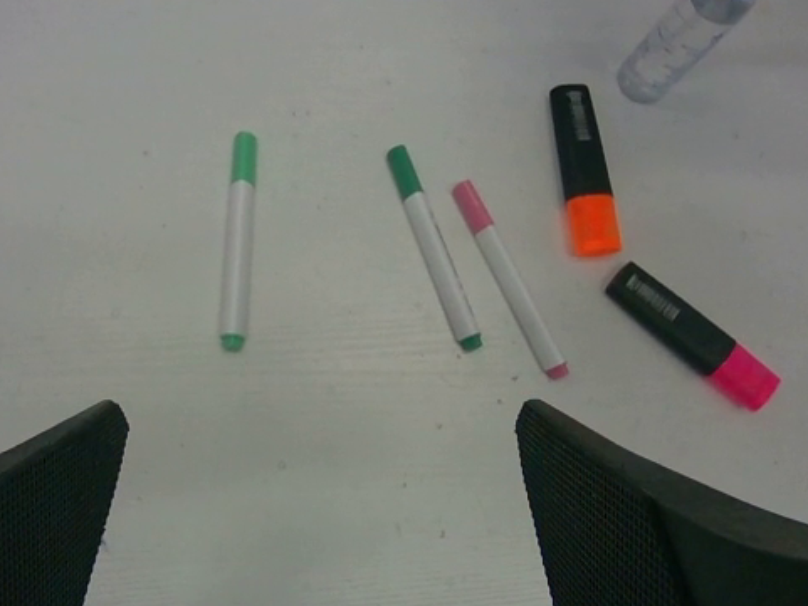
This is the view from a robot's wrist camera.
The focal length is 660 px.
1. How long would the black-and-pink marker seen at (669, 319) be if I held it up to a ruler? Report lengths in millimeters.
105 millimeters
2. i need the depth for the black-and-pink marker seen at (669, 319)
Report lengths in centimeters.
36.0 centimeters
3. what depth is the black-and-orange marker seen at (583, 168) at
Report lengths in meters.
0.373 meters
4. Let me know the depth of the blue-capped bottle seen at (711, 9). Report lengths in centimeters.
32.1 centimeters
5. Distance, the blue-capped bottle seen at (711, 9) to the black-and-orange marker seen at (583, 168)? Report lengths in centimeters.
9.6 centimeters
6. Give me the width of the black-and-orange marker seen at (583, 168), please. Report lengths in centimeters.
2.4 centimeters
